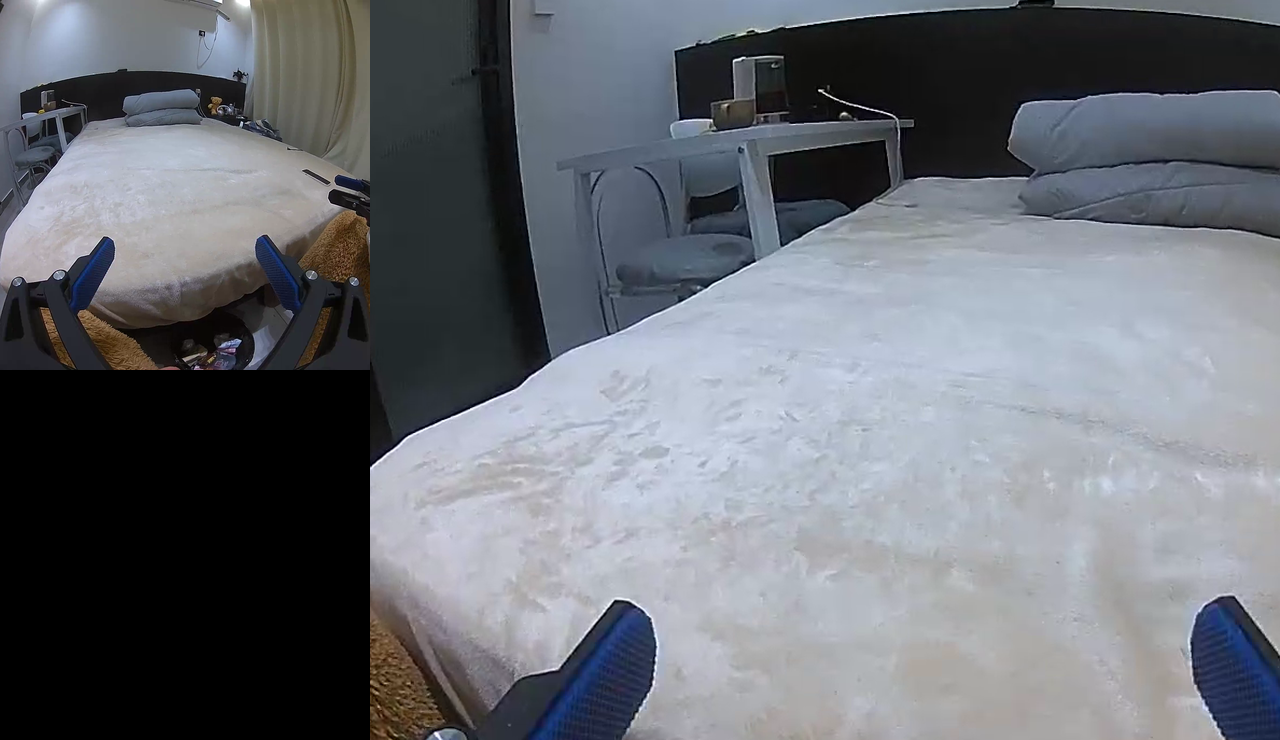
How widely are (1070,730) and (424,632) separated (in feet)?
1.259

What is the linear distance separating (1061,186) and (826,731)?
1353 mm

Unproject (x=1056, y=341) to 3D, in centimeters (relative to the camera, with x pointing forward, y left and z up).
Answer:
(61.2, -22.1, 2.9)

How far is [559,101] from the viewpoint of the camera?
1.844 m

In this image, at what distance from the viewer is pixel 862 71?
205.2cm

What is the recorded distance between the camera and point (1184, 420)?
440 millimetres

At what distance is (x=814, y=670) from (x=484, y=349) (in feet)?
5.693

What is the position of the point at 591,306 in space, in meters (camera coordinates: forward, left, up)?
(1.705, 0.631, 0.177)

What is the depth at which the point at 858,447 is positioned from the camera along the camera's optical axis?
0.466 meters

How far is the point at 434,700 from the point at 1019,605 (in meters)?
0.406

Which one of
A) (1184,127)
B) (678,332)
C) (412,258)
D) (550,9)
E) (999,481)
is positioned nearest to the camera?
(999,481)

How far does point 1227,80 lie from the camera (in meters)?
1.580

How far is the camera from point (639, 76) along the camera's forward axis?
2.157m

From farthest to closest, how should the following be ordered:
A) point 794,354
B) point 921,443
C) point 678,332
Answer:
point 678,332 > point 794,354 > point 921,443

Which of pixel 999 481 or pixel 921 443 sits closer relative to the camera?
pixel 999 481

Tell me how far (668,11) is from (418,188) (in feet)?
4.104

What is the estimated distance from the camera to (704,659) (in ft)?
0.982

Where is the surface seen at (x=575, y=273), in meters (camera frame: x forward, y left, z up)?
(2.009, 0.805, 0.314)

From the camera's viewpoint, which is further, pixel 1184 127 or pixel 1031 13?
pixel 1031 13

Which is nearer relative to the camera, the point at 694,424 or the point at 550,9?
the point at 694,424

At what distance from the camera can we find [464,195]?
158.9cm

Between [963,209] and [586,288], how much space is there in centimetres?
98.8

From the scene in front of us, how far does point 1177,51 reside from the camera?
5.307 ft
